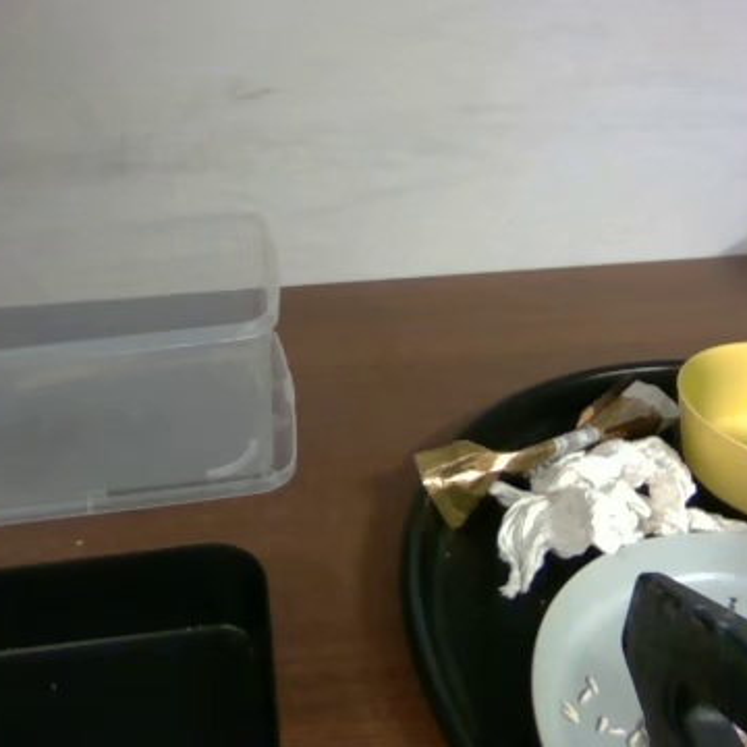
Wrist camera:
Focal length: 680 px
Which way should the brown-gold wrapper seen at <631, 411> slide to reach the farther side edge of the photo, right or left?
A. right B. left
B
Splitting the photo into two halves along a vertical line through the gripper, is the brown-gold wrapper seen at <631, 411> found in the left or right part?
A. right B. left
A
